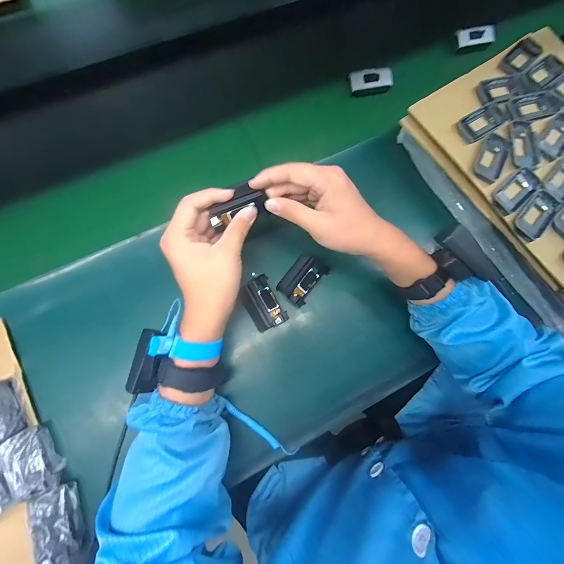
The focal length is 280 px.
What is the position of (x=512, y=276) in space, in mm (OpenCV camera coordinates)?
(341, -8, 412)

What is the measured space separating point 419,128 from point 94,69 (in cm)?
71.6

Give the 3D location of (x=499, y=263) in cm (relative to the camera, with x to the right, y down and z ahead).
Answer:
(32.6, -2.9, 41.7)

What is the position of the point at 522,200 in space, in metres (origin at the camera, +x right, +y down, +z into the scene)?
(0.324, -0.110, 0.372)

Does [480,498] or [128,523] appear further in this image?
[128,523]

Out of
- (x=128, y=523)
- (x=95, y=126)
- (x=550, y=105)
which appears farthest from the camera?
(x=95, y=126)

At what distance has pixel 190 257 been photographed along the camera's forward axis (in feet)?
0.97

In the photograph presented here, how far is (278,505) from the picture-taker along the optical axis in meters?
0.44

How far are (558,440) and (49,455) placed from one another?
531mm

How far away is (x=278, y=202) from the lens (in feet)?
1.05

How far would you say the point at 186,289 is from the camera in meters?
0.31

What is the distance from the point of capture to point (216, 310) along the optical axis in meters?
0.31

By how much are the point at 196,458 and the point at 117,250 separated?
0.29 meters

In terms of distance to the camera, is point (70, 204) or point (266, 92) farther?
point (266, 92)

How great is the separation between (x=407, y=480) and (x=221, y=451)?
0.20 meters

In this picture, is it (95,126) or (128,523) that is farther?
(95,126)

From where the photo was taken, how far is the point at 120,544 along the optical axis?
10.46 inches

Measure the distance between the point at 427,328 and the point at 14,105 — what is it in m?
0.82

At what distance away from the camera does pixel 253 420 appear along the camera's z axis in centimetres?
36.9

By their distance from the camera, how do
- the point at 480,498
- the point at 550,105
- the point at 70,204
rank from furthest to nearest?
the point at 70,204 > the point at 550,105 > the point at 480,498

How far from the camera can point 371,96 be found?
1.624ft

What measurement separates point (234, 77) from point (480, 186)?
2.768 feet

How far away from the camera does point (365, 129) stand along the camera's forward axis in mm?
448
